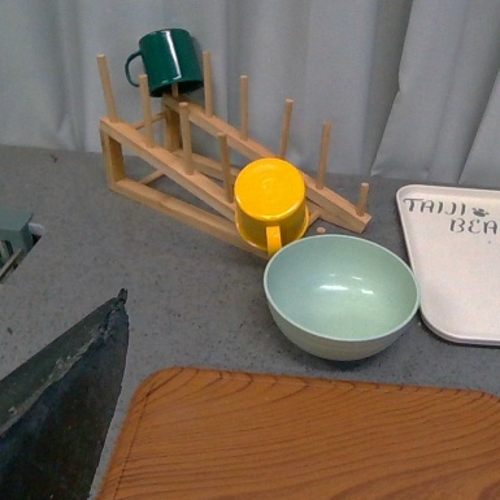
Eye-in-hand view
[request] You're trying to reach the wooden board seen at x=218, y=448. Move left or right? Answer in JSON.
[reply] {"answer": "left"}
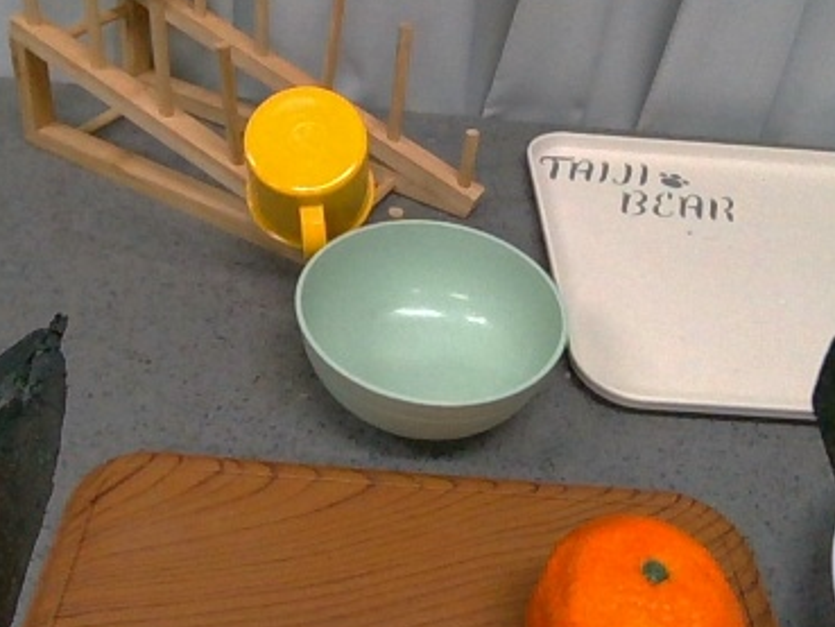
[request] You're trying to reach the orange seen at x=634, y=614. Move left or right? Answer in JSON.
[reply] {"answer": "right"}
